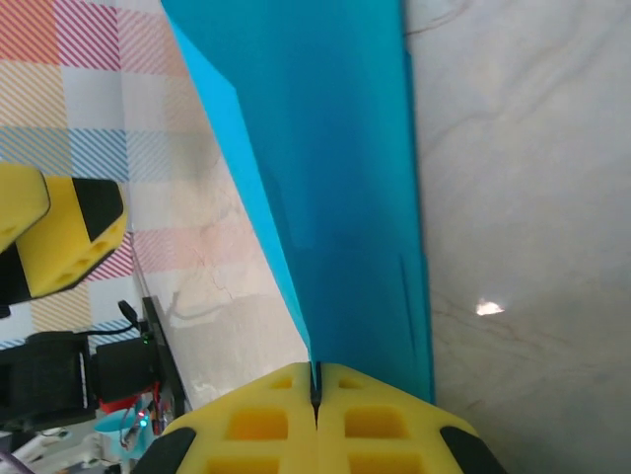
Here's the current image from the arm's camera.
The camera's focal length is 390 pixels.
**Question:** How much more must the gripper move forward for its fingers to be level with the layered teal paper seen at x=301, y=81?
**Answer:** 20 mm

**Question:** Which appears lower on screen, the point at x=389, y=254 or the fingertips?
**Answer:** the fingertips

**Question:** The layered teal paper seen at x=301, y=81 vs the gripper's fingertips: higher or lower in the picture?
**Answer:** higher

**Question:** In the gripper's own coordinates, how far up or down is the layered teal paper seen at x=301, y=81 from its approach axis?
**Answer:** 66 mm up

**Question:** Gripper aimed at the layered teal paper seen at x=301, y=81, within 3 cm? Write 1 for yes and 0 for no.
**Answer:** 0

